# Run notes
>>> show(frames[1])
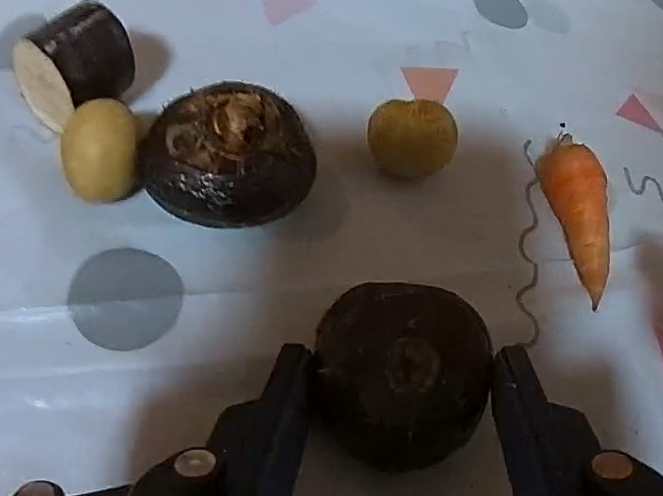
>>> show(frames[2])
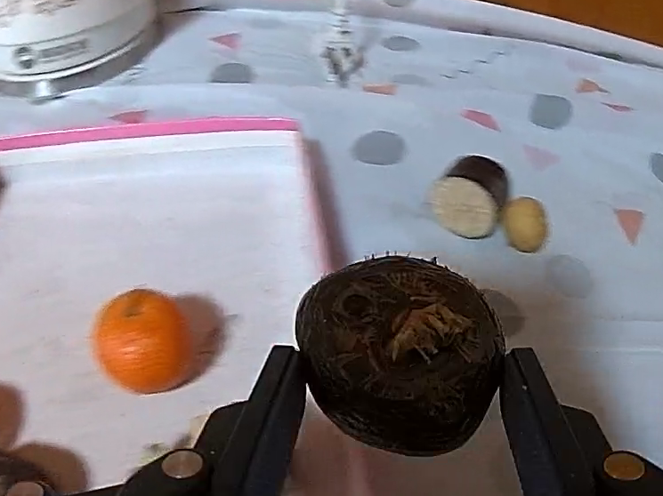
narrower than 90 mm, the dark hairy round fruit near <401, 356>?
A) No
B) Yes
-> B
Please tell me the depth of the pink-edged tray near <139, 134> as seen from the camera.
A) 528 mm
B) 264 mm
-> B
